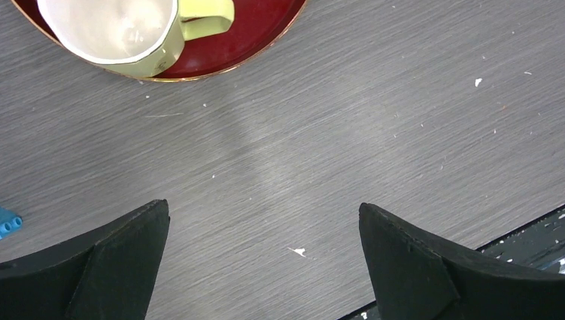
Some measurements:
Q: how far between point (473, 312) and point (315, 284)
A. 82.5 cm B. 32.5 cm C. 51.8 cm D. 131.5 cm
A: B. 32.5 cm
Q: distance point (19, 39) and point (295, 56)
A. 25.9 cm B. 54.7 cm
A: A. 25.9 cm
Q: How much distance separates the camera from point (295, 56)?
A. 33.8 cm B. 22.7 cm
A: A. 33.8 cm
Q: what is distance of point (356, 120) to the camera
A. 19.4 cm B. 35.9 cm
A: B. 35.9 cm
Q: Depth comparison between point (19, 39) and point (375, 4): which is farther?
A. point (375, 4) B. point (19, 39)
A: A. point (375, 4)
